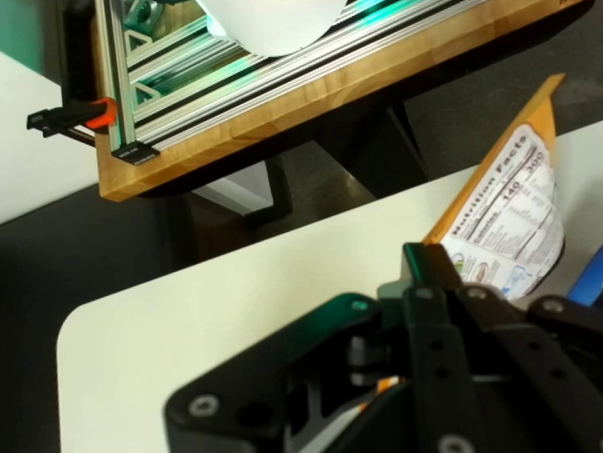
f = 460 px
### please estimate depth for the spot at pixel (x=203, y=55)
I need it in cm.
Approximately 51.8 centimeters

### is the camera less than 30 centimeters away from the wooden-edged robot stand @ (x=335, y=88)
No

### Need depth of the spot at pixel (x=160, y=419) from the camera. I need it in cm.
Approximately 8.2 centimeters

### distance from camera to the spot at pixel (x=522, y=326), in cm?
Approximately 10.1 centimeters

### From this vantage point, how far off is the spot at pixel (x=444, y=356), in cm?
Approximately 9.1 centimeters

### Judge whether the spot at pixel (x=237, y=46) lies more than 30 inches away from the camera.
No

